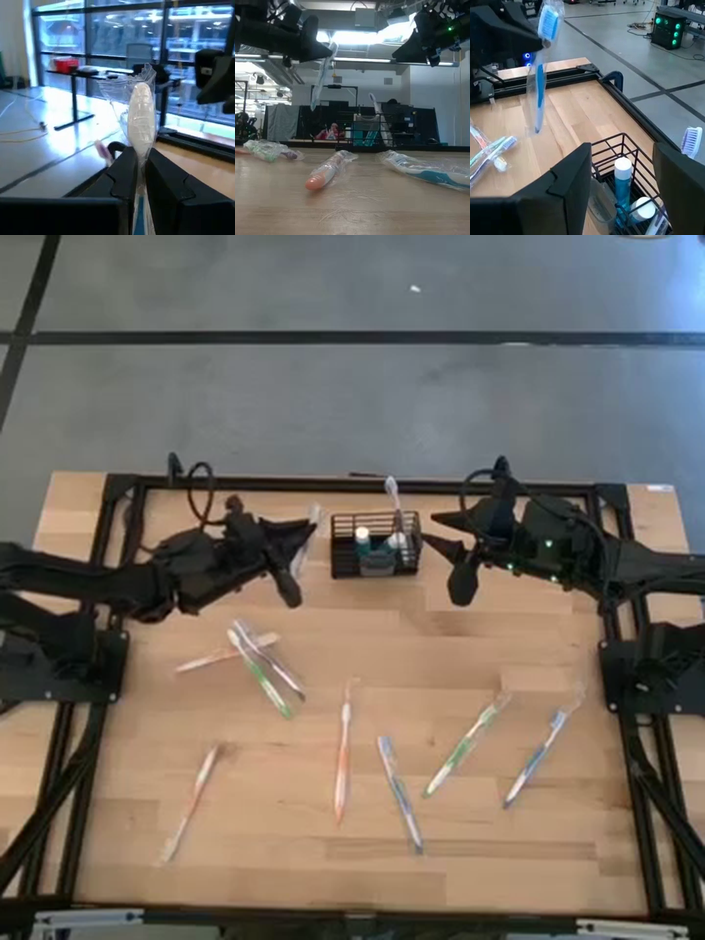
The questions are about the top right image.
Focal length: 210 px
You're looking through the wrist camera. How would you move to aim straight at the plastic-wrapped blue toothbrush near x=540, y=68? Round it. 8 centimeters to the left; 2 centimeters up
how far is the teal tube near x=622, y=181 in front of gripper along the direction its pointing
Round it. approximately 14 centimeters
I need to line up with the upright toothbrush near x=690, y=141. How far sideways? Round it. 8 centimeters to the right
